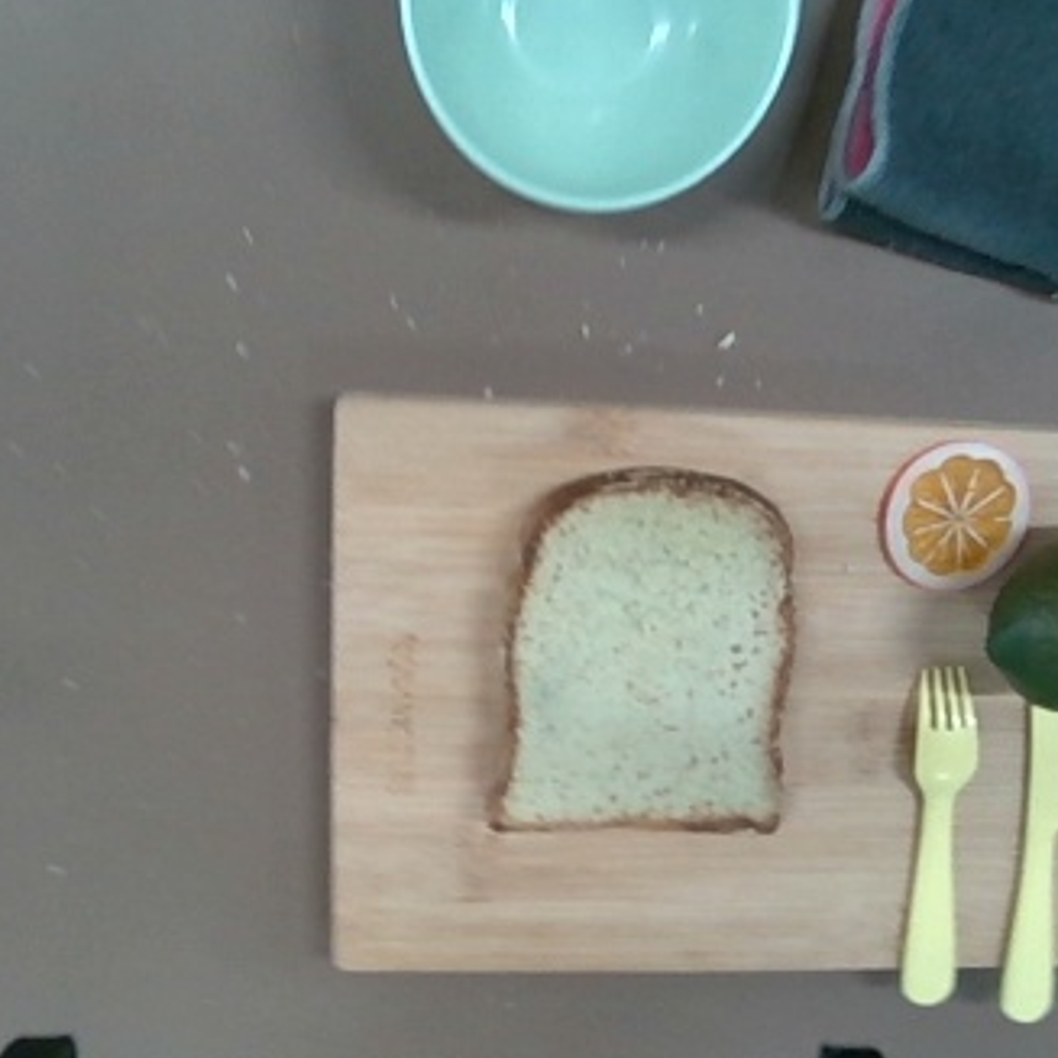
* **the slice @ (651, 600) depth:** 46.8 cm
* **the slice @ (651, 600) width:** 10.7 cm
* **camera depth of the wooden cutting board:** 45.6 cm
